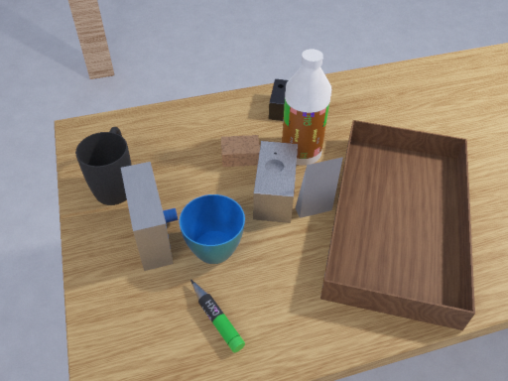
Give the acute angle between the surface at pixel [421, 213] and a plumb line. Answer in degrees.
90°
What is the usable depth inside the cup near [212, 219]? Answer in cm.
6.3 centimeters
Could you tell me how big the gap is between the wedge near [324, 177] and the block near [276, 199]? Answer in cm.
0.5 centimeters
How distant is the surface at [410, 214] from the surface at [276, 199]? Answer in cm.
21.2 centimeters
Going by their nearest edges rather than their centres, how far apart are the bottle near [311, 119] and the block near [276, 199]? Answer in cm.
1.6 centimeters
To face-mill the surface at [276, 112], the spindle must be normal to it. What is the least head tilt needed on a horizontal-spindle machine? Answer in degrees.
0°
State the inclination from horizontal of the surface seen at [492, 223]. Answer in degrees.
0°
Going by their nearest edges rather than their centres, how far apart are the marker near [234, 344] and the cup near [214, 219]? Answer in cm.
3.0 centimeters
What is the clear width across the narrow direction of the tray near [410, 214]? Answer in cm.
18.0 centimeters
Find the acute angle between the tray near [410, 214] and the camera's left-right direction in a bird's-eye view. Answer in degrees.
76°
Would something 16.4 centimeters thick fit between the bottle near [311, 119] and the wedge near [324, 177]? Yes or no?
no
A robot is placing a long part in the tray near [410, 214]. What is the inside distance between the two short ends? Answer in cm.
31.5 centimeters
